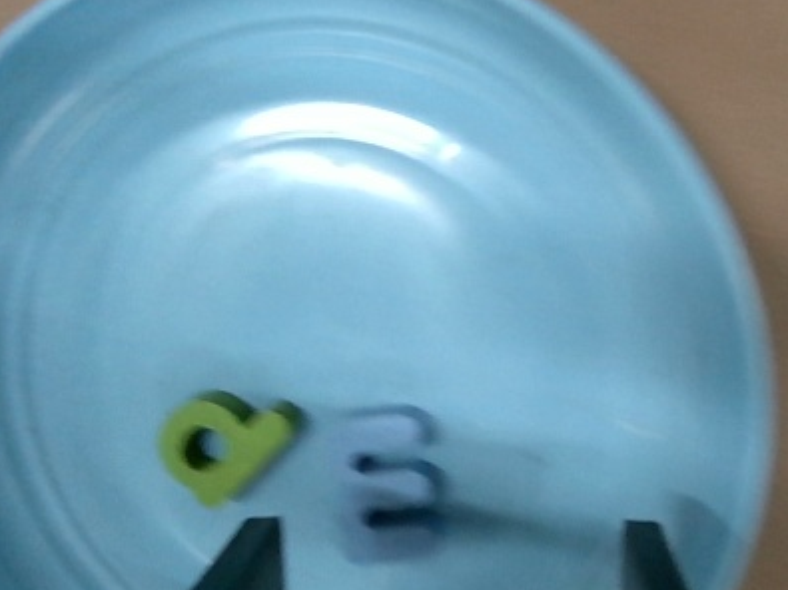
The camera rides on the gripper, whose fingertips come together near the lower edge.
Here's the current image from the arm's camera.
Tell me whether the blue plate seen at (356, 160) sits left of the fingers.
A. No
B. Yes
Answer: B.
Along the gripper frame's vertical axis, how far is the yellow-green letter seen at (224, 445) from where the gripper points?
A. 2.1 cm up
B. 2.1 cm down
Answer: A.
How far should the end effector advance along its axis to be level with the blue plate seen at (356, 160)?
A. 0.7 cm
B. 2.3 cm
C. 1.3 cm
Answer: B.
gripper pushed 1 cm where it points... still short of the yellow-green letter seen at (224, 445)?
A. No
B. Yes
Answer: B.
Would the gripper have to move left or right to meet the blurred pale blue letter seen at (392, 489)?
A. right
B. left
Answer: B.
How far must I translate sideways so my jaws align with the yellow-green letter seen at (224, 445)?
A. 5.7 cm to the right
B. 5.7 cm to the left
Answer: B.
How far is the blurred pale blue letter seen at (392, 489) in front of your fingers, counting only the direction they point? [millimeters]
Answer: 17 mm
